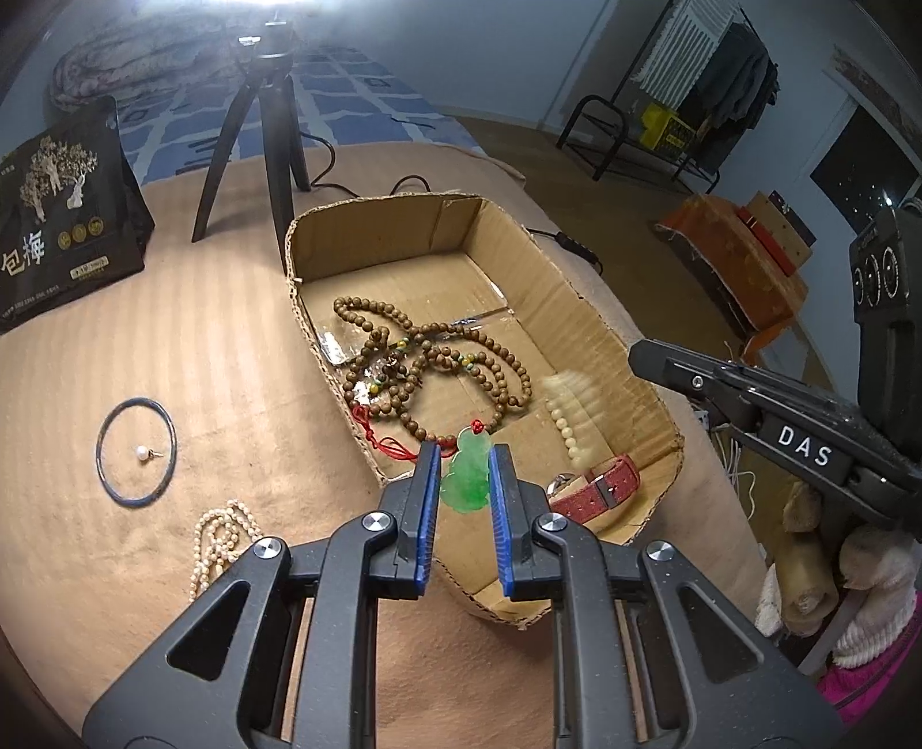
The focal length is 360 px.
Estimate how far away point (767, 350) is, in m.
1.217
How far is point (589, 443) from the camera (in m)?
0.242
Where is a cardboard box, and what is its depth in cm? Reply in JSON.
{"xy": [446, 258], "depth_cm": 30.3}
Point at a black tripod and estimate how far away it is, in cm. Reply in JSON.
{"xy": [280, 139], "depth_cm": 18.9}
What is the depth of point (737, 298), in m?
1.126
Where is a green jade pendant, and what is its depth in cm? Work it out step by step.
Pixel: (465, 484)
Endpoints: (463, 513), (467, 427)
Span in pixels = √((467 − 463)² + (513 − 427)²) = 86 px
True span ≈ 3.0 cm
Depth = focal length × true span / span in pixels = 360 × 3.0 / 86 = 12.6 cm
